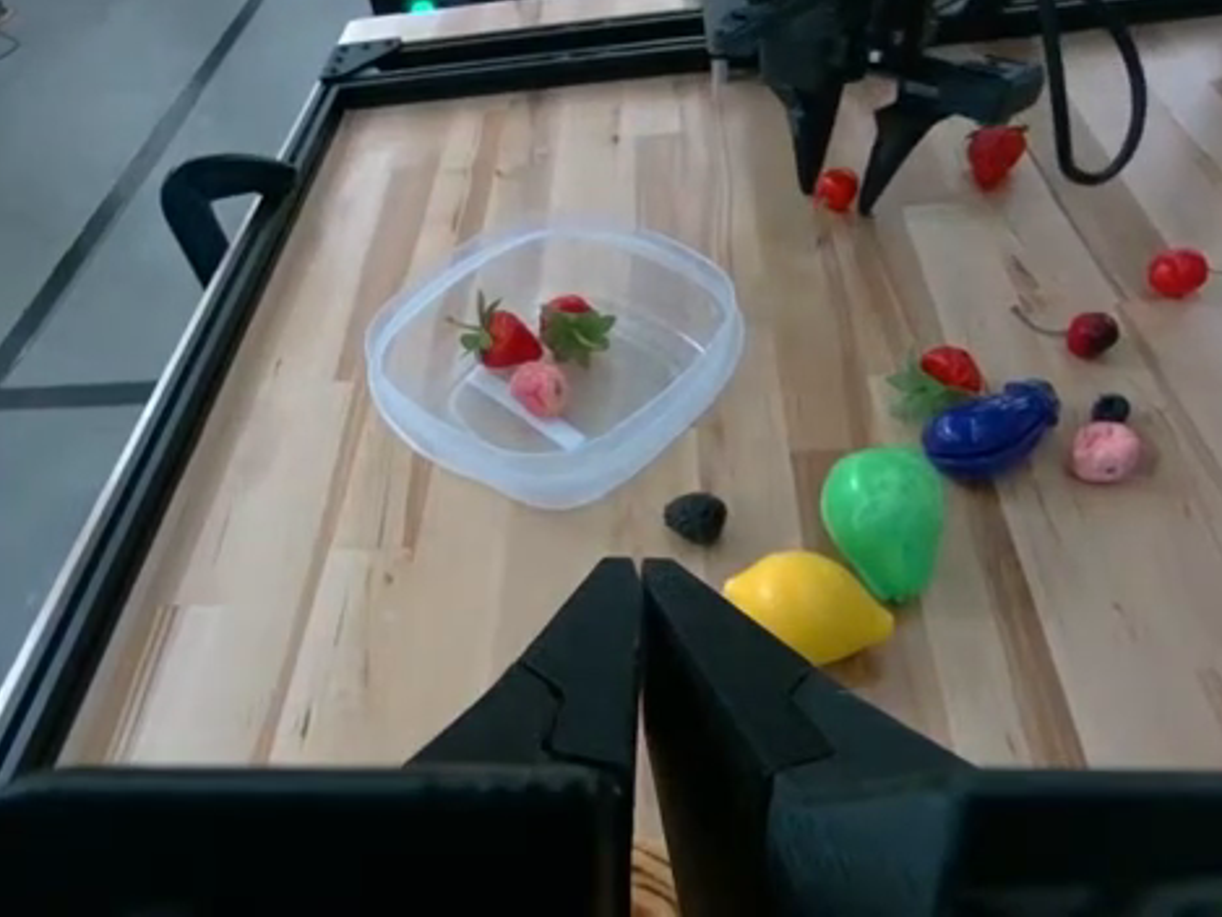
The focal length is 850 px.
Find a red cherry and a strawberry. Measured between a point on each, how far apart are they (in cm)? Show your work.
Red cherry: pixel (837, 186), depth ≈ 53.0 cm
Strawberry: pixel (577, 326), depth ≈ 47.7 cm
Difference across the image ≈ 19.1 cm
Depth difference = 53.0 − 47.7 = 5.3 cm
Straight-line distance = √(difference across the image² + depth difference²) = √(19.1² + 5.3²) = 19.8 cm
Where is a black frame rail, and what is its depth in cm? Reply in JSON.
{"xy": [386, 71], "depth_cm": 74.9}
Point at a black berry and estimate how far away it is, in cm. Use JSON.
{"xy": [699, 514], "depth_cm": 38.1}
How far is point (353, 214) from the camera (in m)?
0.62
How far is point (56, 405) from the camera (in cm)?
203.6
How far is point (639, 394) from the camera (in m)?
0.46
